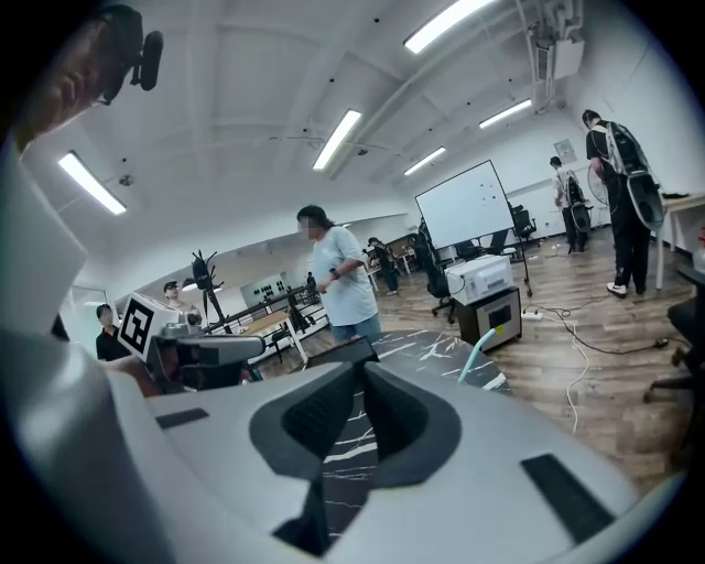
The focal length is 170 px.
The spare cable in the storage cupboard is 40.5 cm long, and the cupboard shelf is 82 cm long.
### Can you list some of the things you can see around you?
I can see several people, a whiteboard, office chairs, tables, ceiling lights, cables on the floor and a dark table with white marbling.

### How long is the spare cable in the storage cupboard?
The spare cable in the storage cupboard is 40.5 cm long.

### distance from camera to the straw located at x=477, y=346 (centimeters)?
24 cm

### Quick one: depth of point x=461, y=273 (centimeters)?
106 cm

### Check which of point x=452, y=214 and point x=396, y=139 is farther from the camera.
Point x=396, y=139

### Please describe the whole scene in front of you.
I'm looking through a wide, round view over my gripper at a bright indoor workspace with white walls, long ceiling lights and a wood-look floor. A person in a light T-shirt stands beyond a dark marbled table, and other people are spread around the room, some wearing gear on their backs. There are also a whiteboard, office chairs, tables and cables on the floor.

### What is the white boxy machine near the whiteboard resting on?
The white boxy machine is resting on a dark cabinet with a lighter frame.

